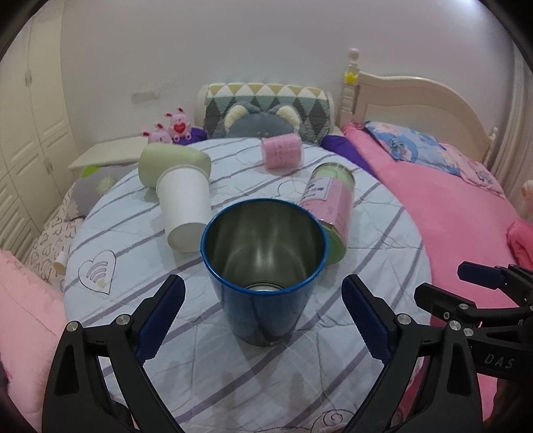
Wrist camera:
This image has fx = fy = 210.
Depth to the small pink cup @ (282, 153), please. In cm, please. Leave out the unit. 34.0
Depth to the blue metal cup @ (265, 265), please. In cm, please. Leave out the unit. 15.0
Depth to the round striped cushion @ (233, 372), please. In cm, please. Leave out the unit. 13.1
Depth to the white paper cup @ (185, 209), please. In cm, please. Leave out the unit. 19.8
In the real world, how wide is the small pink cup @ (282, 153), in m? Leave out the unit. 0.072
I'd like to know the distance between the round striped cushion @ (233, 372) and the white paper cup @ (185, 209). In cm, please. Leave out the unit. 15.9
